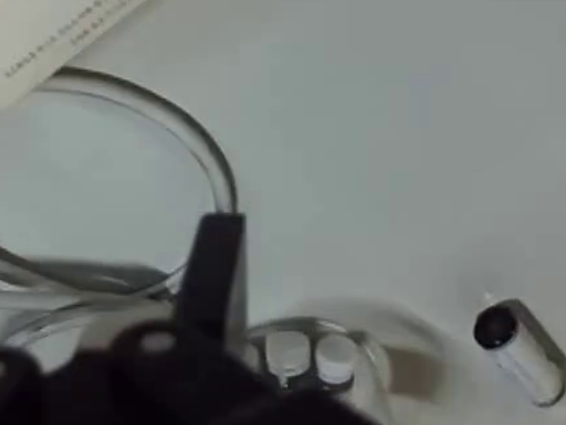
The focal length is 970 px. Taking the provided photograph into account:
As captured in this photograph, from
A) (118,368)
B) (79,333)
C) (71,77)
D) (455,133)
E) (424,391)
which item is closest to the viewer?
(118,368)

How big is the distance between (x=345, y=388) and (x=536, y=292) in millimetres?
110

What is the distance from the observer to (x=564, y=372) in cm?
53.8

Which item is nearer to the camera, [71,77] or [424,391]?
[71,77]

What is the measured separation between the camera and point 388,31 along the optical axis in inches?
15.72

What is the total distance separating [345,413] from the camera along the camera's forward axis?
0.10m

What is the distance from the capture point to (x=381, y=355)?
51.4 cm

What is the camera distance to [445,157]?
442 millimetres

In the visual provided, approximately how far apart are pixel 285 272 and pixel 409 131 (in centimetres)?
9.7

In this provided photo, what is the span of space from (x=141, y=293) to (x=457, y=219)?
155 mm

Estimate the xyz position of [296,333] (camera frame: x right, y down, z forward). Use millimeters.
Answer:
(7, 60, 492)

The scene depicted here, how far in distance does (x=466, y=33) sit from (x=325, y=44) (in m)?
0.06

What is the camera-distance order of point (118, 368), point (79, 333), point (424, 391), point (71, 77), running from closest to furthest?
1. point (118, 368)
2. point (71, 77)
3. point (79, 333)
4. point (424, 391)

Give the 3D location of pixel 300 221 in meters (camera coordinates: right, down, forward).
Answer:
(0.008, 0.004, 0.457)

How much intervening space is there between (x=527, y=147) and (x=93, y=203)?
200 mm

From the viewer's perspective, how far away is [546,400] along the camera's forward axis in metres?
0.51

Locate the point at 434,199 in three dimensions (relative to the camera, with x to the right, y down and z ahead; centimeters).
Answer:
(7.2, -0.6, 45.6)

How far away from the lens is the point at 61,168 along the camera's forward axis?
431 millimetres

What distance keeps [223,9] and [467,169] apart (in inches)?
5.47

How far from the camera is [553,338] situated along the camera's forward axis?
52.1 centimetres

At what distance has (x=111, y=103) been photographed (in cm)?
41.2

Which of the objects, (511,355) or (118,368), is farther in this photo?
(511,355)

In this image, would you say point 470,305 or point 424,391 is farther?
point 424,391
